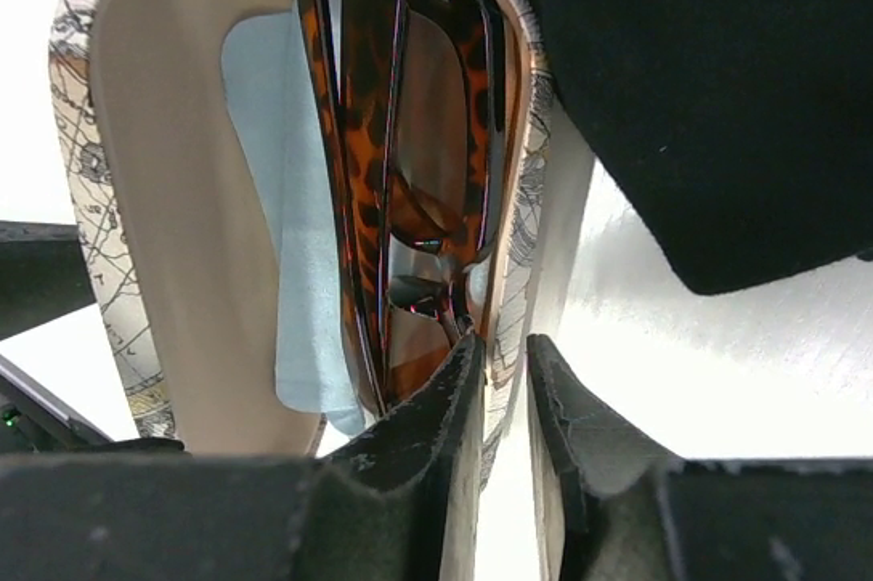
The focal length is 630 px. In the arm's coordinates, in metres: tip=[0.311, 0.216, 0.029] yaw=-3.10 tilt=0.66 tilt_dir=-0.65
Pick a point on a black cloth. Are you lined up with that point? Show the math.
Black cloth: at (790, 68)
Going straight down, the gripper lands at: (505, 345)
Offset right in the image ≈ 0.051 m
Offset up in the image ≈ 0.069 m
Image right, in the arm's axes = (cos(yaw), sin(yaw)) = (cos(-3.10), sin(-3.10)) = (-0.999, -0.042)
Image up, in the arm's axes = (-sin(yaw), cos(yaw)) = (0.042, -0.999)
Move = offset right × image right + offset up × image up = 0.051 × (-0.999, -0.042) + 0.069 × (0.042, -0.999) = (-0.048, -0.071) m
Target = tip + move = (0.311, 0.216) + (-0.048, -0.071) = (0.263, 0.145) m
Distance to move = √((-0.048)² + (-0.071)²) = 0.086 m
Lined up (within 0.02 m)? 0.086 ≥ 0.02, so no
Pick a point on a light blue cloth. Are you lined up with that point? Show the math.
Light blue cloth: at (273, 111)
Going straight down, the gripper lands at: (505, 345)
Offset right in the image ≈ -0.054 m
Offset up in the image ≈ 0.052 m
Image right, in the arm's axes = (cos(yaw), sin(yaw)) = (cos(-3.10), sin(-3.10)) = (-0.999, -0.042)
Image up, in the arm's axes = (-sin(yaw), cos(yaw)) = (0.042, -0.999)
Move = offset right × image right + offset up × image up = -0.054 × (-0.999, -0.042) + 0.052 × (0.042, -0.999) = (0.056, -0.050) m
Target = tip + move = (0.311, 0.216) + (0.056, -0.050) = (0.367, 0.166) m
Distance to move = √(0.056² + (-0.050)²) = 0.075 m
Lined up (within 0.02 m)? 0.075 ≥ 0.02, so no
